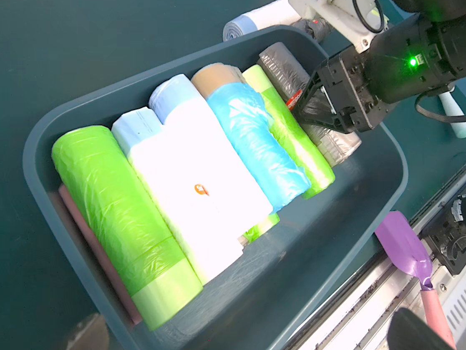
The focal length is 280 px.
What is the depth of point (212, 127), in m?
0.253
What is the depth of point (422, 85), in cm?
21.8
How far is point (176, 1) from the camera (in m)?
0.406
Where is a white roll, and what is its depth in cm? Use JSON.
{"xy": [151, 145], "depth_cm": 22.8}
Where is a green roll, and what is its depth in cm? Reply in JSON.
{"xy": [98, 176], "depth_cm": 20.1}
